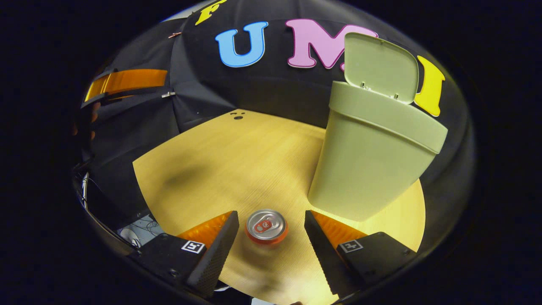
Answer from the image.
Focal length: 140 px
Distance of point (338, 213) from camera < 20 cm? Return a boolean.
false
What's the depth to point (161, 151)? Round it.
47 cm
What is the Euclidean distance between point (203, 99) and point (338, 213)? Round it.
99 cm
